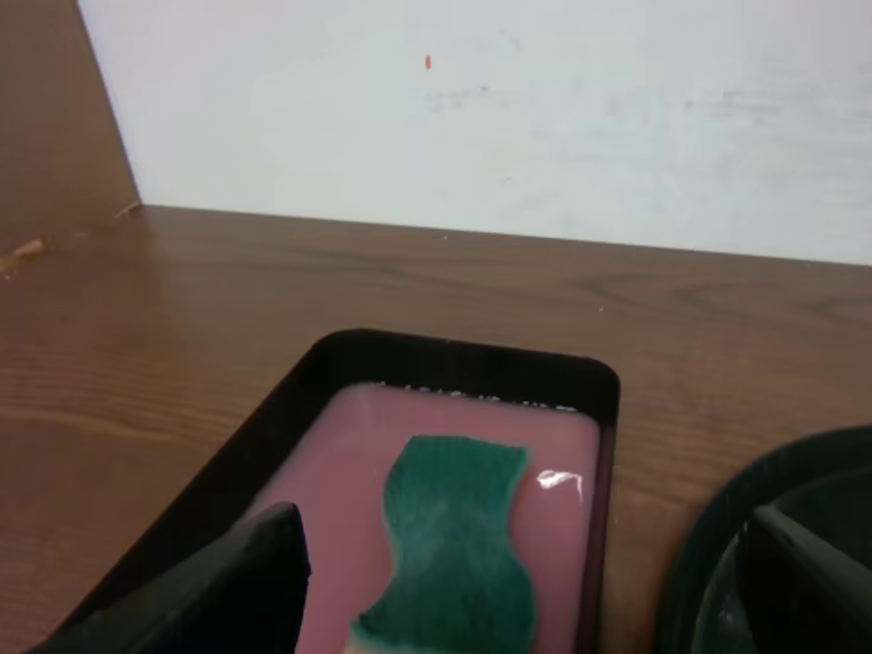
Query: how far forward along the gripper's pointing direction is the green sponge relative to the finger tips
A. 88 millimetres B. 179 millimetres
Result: A
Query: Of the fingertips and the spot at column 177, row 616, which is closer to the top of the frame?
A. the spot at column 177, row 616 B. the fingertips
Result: B
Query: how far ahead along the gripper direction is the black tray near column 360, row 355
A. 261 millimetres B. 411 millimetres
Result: A
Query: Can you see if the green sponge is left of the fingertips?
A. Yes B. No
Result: A
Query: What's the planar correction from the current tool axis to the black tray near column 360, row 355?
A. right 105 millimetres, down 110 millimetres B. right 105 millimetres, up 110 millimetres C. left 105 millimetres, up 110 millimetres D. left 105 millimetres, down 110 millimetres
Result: D
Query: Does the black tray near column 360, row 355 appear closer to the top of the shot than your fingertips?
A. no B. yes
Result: B
